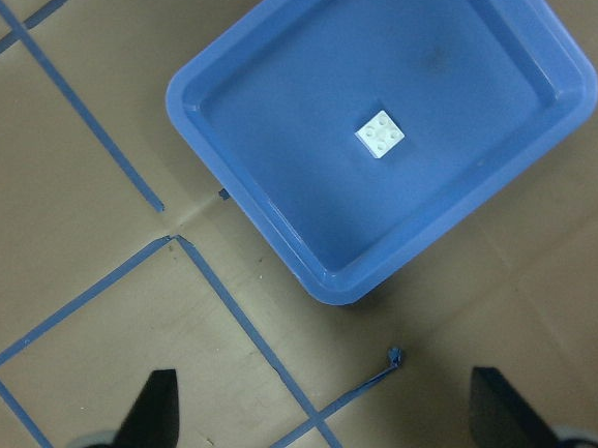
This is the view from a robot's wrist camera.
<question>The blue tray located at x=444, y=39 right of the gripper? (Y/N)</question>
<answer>Y</answer>
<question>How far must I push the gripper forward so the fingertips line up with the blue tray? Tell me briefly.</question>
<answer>Approx. 0.322 meters.</answer>
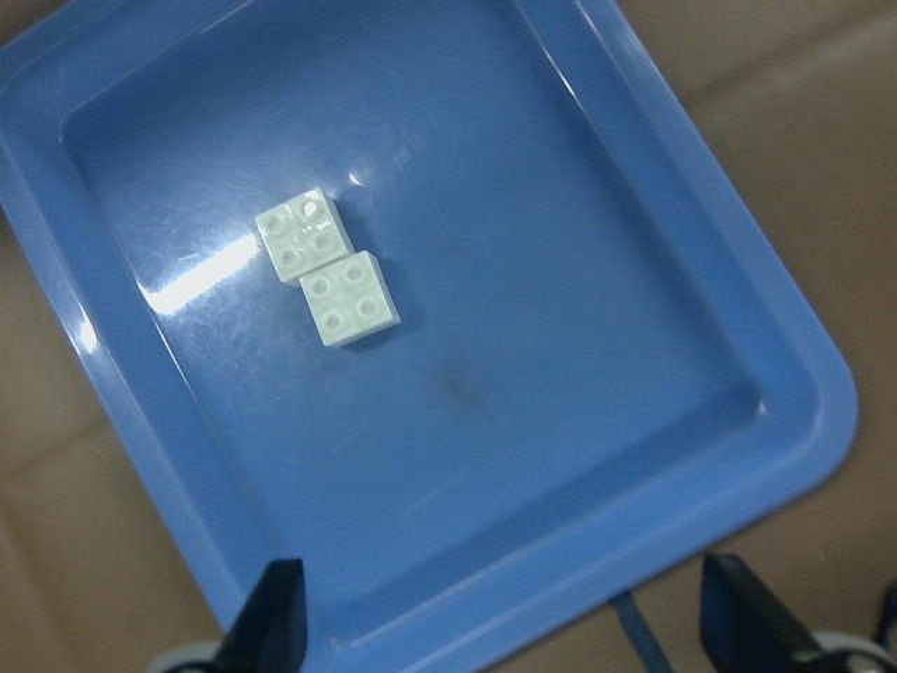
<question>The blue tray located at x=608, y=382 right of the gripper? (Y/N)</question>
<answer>Y</answer>
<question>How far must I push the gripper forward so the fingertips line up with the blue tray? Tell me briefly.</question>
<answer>Approx. 0.121 meters.</answer>
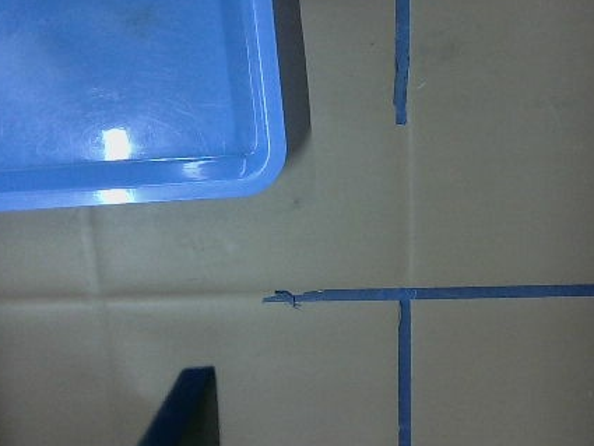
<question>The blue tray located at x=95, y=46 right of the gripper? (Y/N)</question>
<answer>N</answer>
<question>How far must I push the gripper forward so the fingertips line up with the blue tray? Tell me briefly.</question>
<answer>Approx. 0.318 meters.</answer>
